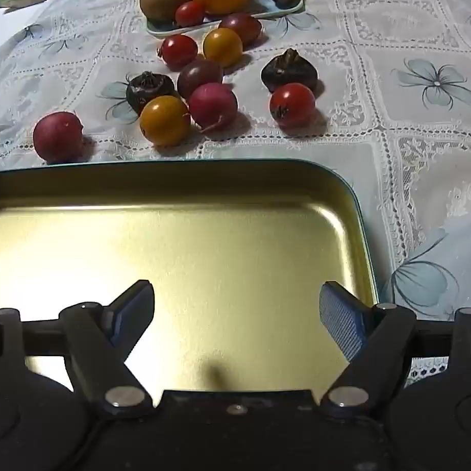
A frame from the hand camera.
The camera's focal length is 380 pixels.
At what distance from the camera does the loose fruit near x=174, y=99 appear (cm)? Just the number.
27.7
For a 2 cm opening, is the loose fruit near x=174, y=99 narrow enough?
No
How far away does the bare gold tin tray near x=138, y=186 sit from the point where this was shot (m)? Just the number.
0.252
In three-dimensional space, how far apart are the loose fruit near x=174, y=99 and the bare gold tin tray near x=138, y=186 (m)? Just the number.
0.073
